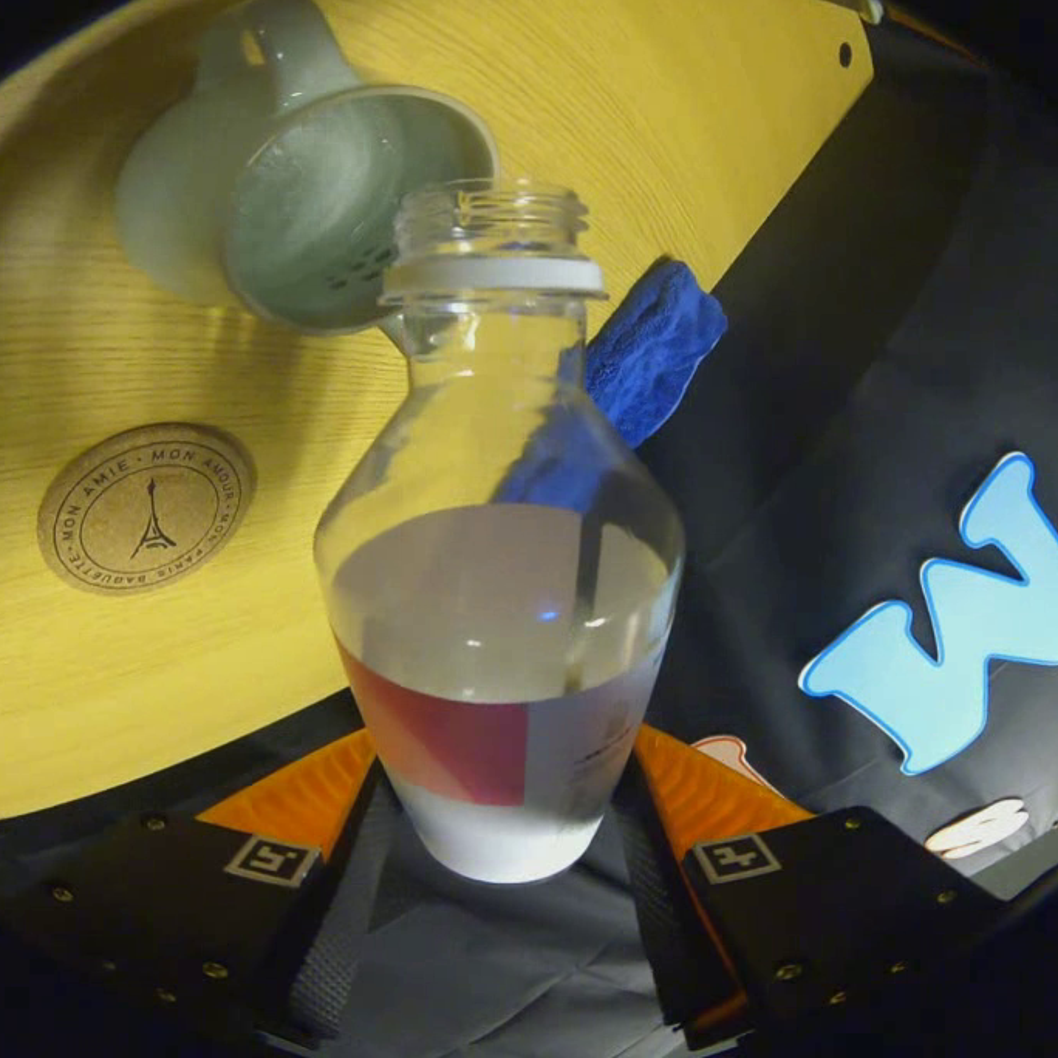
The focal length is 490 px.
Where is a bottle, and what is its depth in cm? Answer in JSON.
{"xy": [495, 537], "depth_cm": 6.8}
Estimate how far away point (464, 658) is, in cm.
6.6
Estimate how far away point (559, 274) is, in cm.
6.3
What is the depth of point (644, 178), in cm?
22.8
